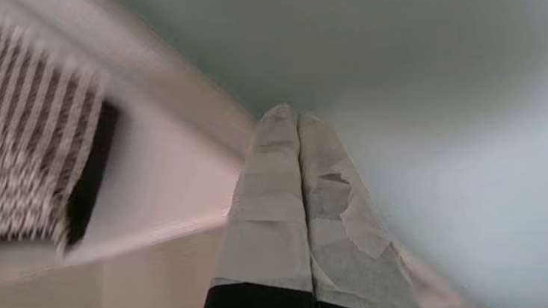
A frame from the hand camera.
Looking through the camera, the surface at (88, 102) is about 19.1 in away.
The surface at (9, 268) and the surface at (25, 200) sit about 6.3 in from each other.
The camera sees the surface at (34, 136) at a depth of 18.0 in.
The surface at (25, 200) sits 18.0 in from the camera.
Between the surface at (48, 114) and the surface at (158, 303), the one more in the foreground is the surface at (48, 114).
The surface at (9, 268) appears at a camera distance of 22.2 in.
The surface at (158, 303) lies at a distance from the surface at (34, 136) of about 24.8 in.
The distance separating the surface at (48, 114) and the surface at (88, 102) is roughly 1.6 in.
